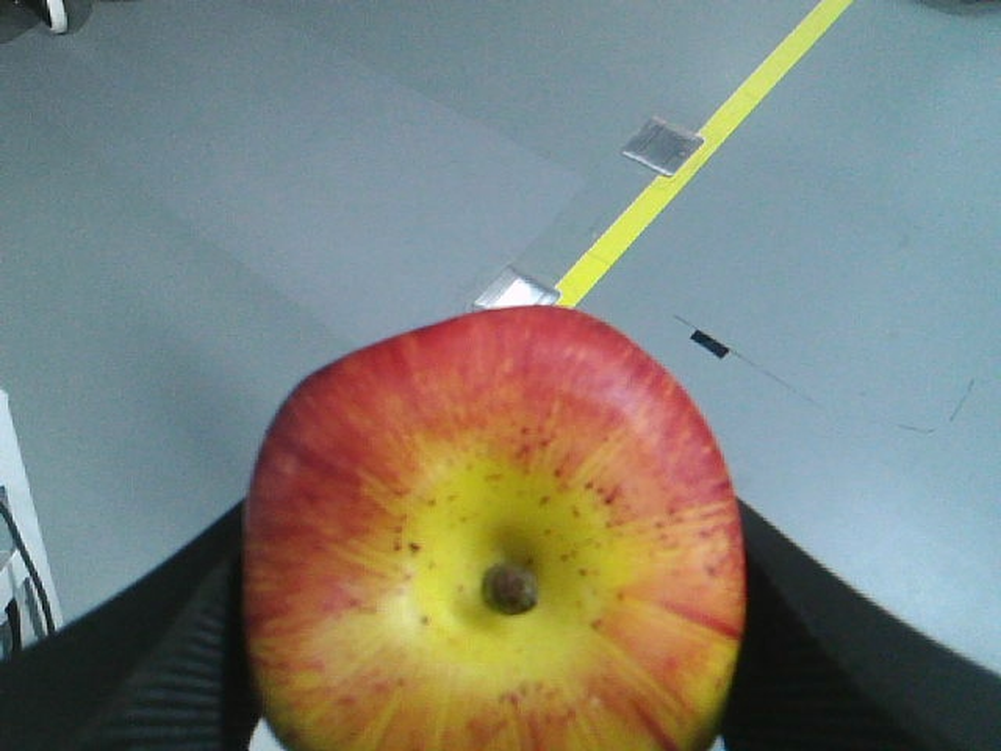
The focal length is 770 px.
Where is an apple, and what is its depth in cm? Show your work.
Pixel: (495, 543)
Endpoints: (244, 528), (739, 528)
Span in pixels = 739 - 244 = 495 px
Physical span ~ 6.2 cm
Distance from the camera = focal length * physical span / span in pixels = 770 * 6.2 / 495 = 9.6 cm
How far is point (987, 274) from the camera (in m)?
1.28
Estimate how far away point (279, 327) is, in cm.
142.0
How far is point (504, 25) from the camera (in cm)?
178.7
